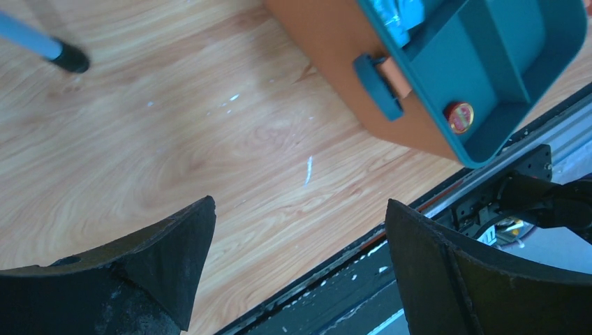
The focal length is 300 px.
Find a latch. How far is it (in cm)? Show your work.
Position in the image: (377, 86)
Endpoints: (366, 54), (389, 120)
Span in the image = sqrt((389 - 366)**2 + (120 - 54)**2) = 70 px
True span ~ 4.3 cm
Depth = focal length * true span / span in the image = 300 * 4.3 / 70 = 18.4 cm
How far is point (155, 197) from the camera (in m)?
0.269
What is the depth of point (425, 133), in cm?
22.8
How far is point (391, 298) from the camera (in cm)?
41.2
